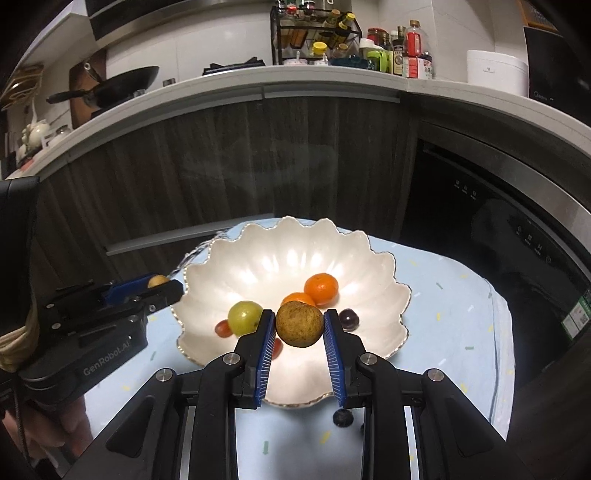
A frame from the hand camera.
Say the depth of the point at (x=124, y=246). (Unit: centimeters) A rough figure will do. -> 57
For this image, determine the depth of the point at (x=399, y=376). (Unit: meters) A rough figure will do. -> 0.07
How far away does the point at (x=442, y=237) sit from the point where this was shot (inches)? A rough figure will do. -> 20
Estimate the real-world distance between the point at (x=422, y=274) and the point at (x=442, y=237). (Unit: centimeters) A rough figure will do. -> 23
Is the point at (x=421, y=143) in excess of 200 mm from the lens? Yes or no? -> yes
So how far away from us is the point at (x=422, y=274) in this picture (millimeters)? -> 347
